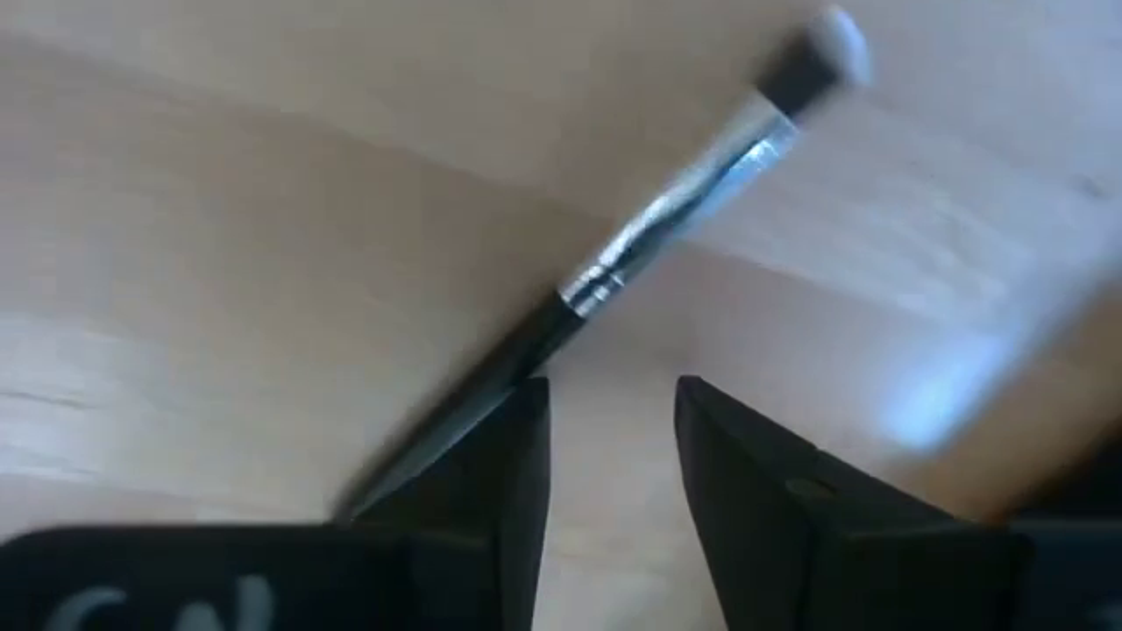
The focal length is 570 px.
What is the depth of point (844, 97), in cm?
8.4
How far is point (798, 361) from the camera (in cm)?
11.2
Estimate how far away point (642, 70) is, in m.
0.081
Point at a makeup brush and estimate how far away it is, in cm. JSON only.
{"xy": [819, 63], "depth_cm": 8.1}
